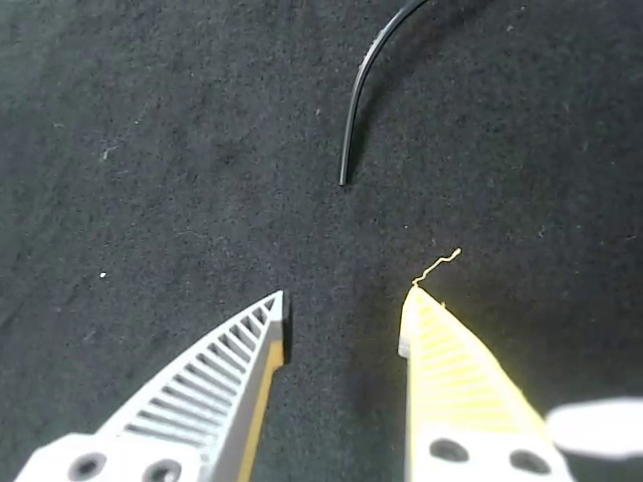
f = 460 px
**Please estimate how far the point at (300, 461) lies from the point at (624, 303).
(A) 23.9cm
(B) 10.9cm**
(B) 10.9cm

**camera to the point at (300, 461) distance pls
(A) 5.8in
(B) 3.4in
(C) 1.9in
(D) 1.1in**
(A) 5.8in

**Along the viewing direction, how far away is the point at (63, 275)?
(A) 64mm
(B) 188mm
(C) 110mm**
(B) 188mm

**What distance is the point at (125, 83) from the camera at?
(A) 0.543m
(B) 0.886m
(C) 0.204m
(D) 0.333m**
(C) 0.204m

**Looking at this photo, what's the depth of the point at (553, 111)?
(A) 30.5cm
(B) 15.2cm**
(B) 15.2cm

